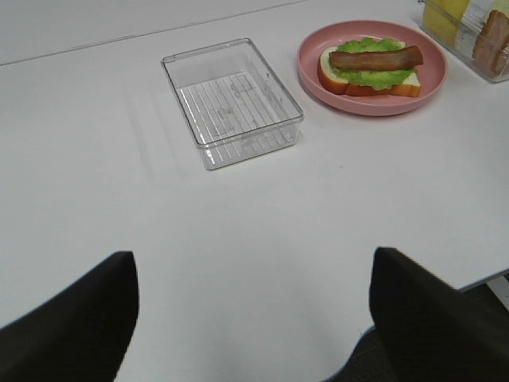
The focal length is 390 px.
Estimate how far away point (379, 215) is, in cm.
42.7
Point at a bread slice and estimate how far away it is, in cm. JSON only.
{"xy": [335, 83], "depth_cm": 54.5}
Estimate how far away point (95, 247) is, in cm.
41.0
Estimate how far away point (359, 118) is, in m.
0.530
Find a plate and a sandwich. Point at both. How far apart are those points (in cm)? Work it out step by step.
Plate: pixel (432, 72), depth ≈ 56.0 cm
Sandwich: pixel (368, 67), depth ≈ 54.4 cm
Offset across the image ≈ 9.4 cm
Depth offset = 56.0 - 54.4 = 1.6 cm
Straight-line distance = √(offset across the image² + depth offset²) = √(9.4² + 1.6²) = 9.5 cm
